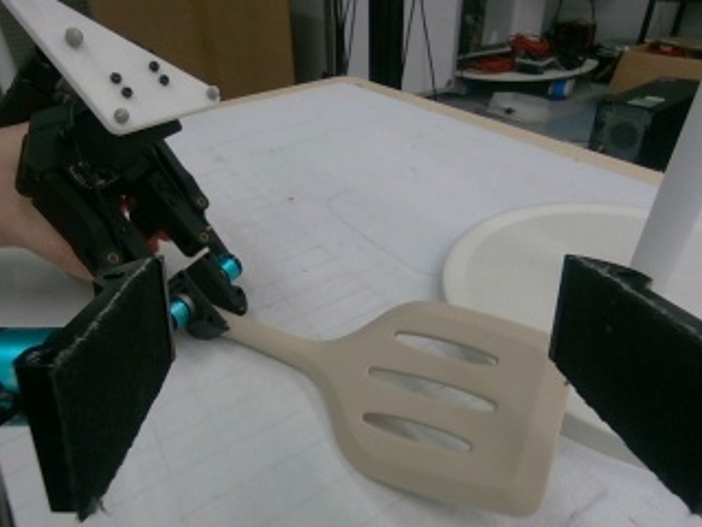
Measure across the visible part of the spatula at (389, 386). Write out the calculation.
True size ≈ 7.5 cm
Opposite edges: (371, 476), (407, 305)
Size in pixels = sqrt((407 - 371)^2 + (476 - 305)^2) = 175 px
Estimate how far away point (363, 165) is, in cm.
45.2
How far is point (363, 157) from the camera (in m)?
0.469
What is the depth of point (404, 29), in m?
1.576
